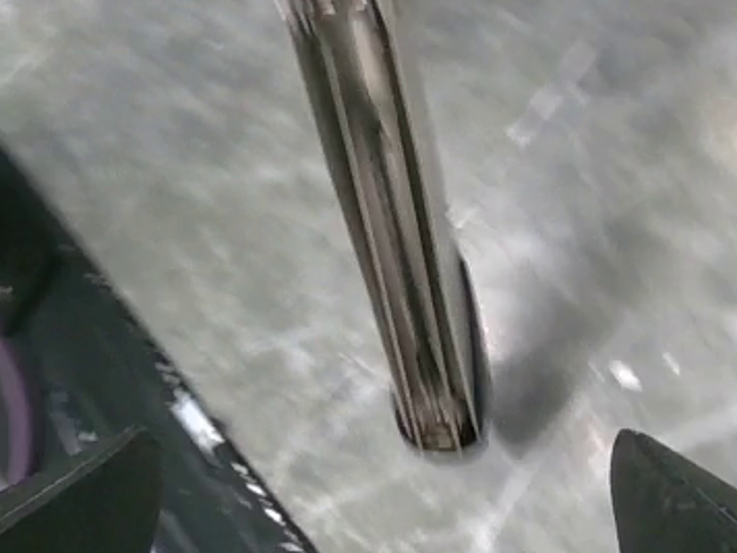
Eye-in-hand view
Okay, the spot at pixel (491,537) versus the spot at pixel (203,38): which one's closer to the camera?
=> The spot at pixel (491,537).
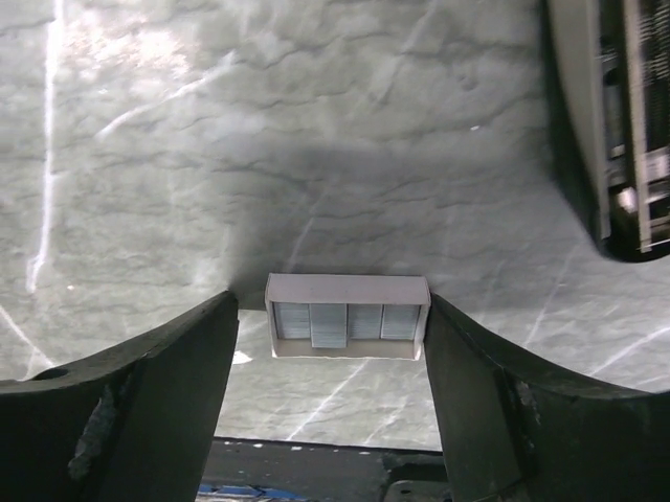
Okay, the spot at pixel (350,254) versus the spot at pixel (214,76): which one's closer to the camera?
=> The spot at pixel (214,76).
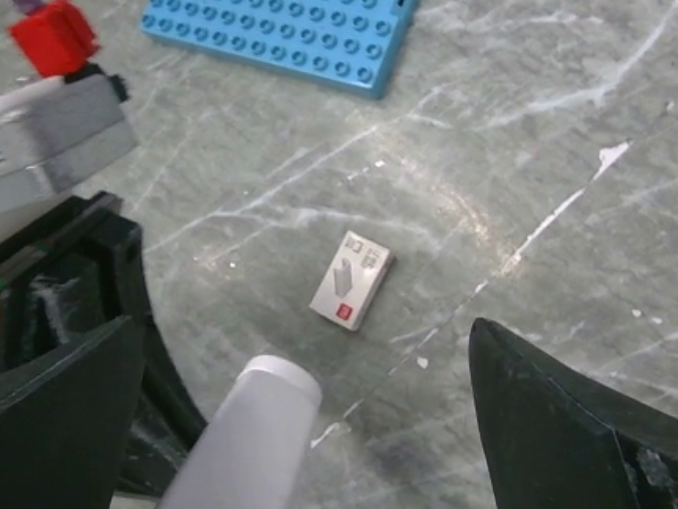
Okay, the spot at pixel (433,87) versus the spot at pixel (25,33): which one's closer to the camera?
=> The spot at pixel (25,33).
